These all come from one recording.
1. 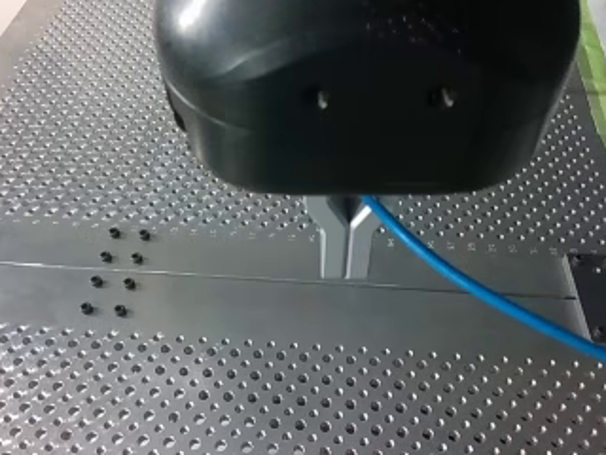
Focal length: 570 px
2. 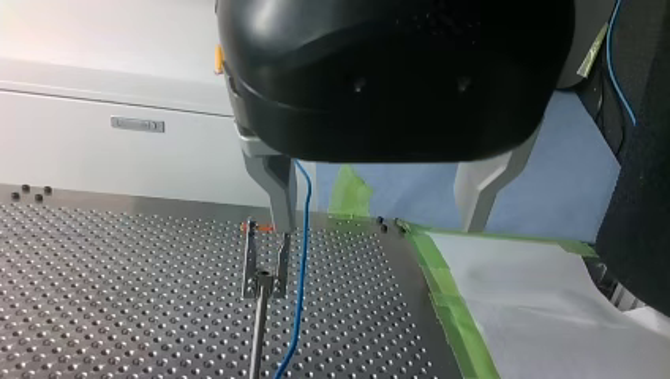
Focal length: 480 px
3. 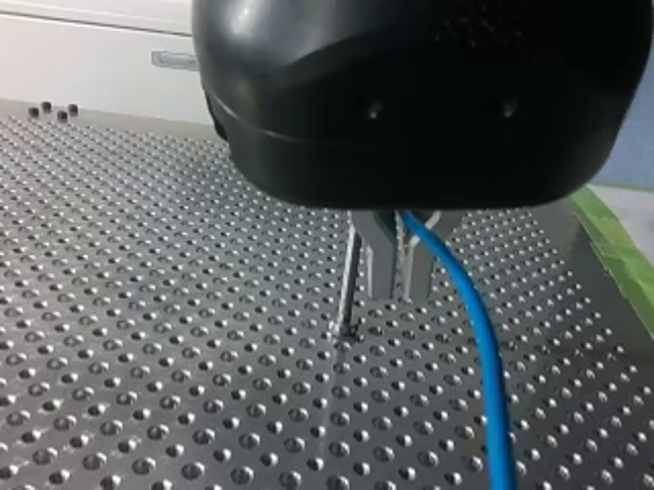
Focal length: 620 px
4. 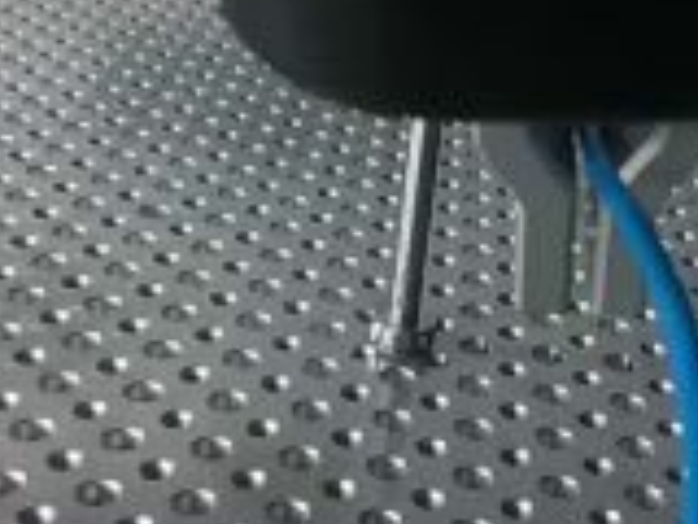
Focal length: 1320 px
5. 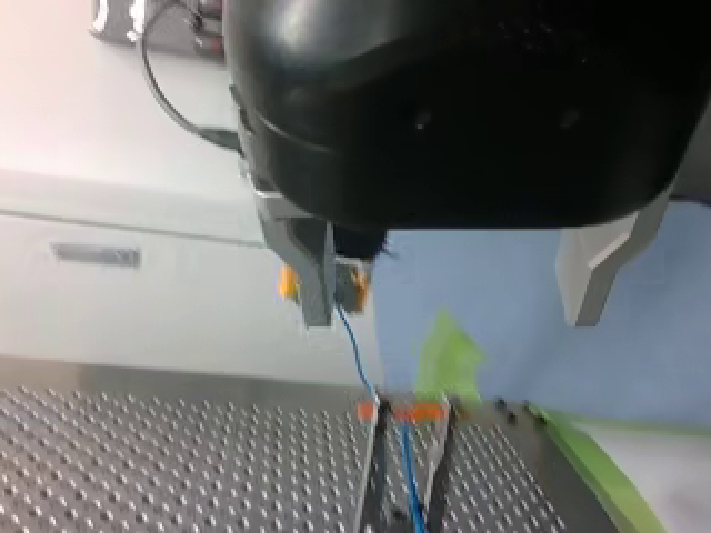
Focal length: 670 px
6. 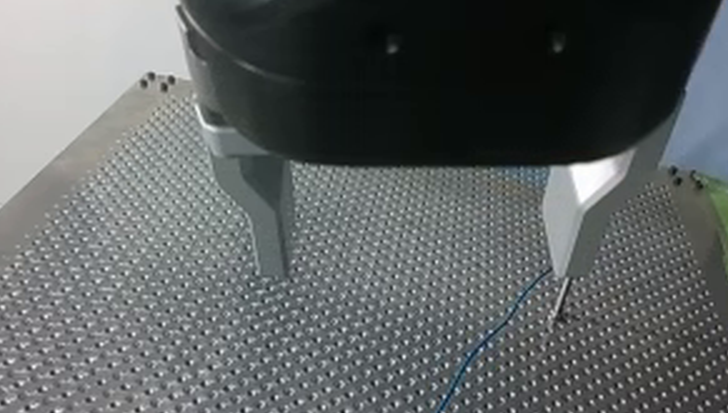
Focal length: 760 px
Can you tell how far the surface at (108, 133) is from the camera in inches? 38.4
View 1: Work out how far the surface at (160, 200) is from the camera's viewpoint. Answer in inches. 24.0
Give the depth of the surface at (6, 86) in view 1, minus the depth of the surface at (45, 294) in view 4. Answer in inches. 14.7
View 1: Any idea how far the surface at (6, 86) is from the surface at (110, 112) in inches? 5.9
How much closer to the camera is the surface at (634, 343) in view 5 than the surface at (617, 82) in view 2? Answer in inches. 6.5
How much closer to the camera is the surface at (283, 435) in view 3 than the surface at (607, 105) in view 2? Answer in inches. 31.6
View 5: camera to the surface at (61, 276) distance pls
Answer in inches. 41.4
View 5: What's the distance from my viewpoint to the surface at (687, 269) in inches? 39.3
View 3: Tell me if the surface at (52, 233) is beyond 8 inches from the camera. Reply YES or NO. YES
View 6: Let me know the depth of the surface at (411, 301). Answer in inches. 30.0
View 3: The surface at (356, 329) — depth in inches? 14.2
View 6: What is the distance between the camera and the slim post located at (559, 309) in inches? 30.2
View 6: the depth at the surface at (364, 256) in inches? 32.2
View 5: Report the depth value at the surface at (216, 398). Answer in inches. 23.0
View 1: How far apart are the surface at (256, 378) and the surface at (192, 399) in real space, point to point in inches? 2.1
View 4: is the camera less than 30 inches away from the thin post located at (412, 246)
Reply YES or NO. YES
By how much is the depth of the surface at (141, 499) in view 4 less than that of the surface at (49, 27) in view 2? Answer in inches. 37.9
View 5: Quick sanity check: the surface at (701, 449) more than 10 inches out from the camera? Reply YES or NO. YES
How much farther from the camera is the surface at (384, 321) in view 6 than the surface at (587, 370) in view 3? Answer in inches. 14.9
